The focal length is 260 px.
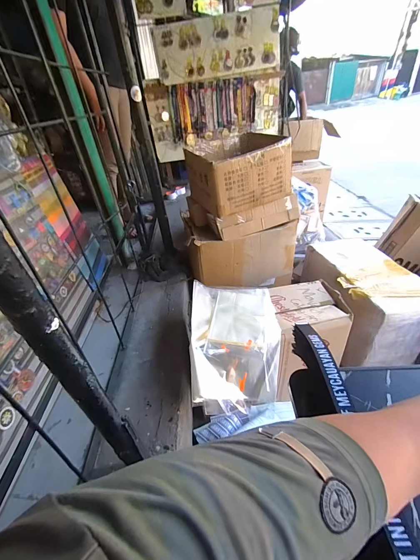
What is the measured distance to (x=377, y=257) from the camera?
1326 mm

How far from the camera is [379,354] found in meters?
1.087

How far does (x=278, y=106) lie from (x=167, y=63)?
861 millimetres

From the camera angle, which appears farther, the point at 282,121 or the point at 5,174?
the point at 282,121

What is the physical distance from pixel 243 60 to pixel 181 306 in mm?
1798

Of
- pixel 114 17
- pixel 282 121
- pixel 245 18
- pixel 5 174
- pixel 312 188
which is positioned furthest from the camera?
pixel 282 121

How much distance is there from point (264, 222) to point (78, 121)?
2.697ft

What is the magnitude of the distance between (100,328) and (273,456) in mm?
1010

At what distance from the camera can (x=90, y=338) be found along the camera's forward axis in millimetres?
1013

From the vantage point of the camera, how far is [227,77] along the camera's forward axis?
1.872 metres

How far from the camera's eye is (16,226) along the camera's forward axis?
0.788 metres

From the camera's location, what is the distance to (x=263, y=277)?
128.3 cm

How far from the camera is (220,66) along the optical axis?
1.824 meters

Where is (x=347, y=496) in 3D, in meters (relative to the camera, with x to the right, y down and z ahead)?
(0.093, 0.146, 0.178)

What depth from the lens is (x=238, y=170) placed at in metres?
0.939

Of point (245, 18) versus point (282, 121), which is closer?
point (245, 18)

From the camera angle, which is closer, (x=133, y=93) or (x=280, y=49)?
(x=133, y=93)

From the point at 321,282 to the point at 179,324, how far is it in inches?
23.79

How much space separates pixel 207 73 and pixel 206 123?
0.303 m

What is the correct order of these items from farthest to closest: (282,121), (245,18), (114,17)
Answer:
1. (282,121)
2. (245,18)
3. (114,17)

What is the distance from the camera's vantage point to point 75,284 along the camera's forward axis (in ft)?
3.311

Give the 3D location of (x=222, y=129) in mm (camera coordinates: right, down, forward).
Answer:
(100, -1187, 2077)

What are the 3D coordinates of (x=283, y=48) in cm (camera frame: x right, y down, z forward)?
(50.5, -159.7, 181.9)
